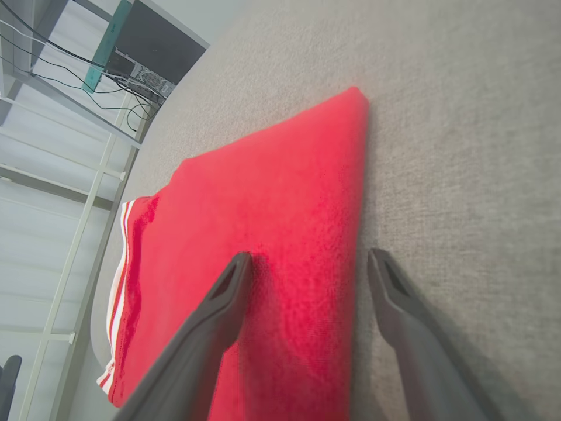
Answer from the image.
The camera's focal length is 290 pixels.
Between the surface at (x=94, y=142) and the surface at (x=406, y=140), the one that comes first in depth is the surface at (x=406, y=140).
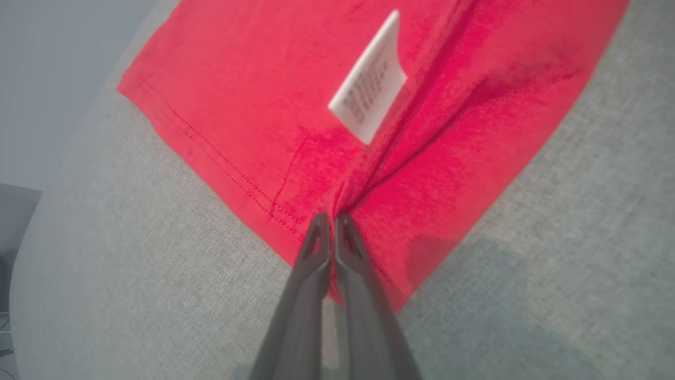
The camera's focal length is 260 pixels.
Between the surface at (x=183, y=273) and the surface at (x=526, y=334), the one that comes first in depth is the surface at (x=526, y=334).
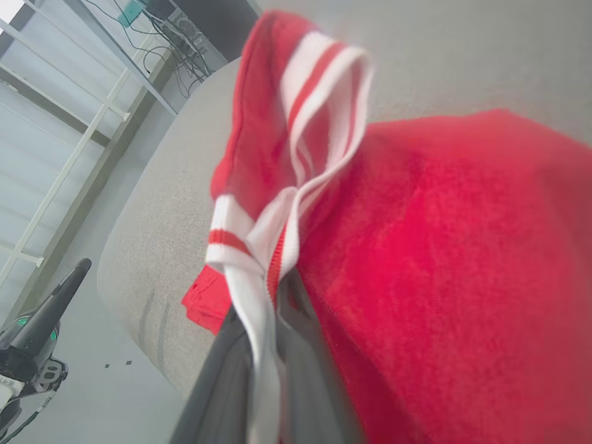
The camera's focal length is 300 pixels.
Between the surface at (x=2, y=225) and the surface at (x=379, y=89), the one that comes first in depth is the surface at (x=379, y=89).
